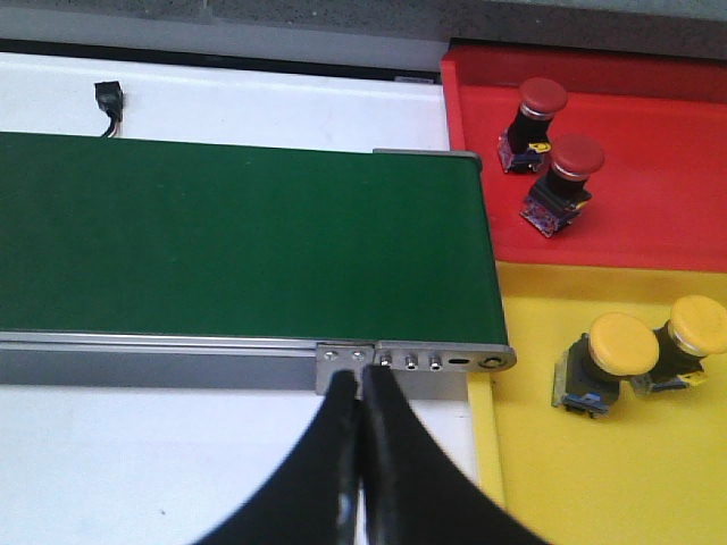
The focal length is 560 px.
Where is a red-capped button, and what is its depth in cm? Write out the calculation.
Location: (543, 95)
Edges: (519, 87), (566, 103)
Apparent size = sqrt((566 - 519)**2 + (103 - 87)**2) = 50 px
Physical size ~ 3.8 cm
Depth = focal length * physical size / apparent size = 560 * 3.8 / 50 = 42.6 cm
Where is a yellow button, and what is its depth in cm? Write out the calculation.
Location: (625, 346)
Edges: (590, 344), (657, 344)
Apparent size = 657 - 590 = 67 px
Physical size ~ 3.6 cm
Depth = focal length * physical size / apparent size = 560 * 3.6 / 67 = 30.1 cm
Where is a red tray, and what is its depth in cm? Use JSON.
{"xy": [654, 110], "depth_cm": 55.9}
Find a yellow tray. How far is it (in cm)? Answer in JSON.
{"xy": [634, 476], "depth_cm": 34.4}
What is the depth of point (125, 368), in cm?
33.6
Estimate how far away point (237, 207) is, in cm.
36.3
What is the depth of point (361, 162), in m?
0.39
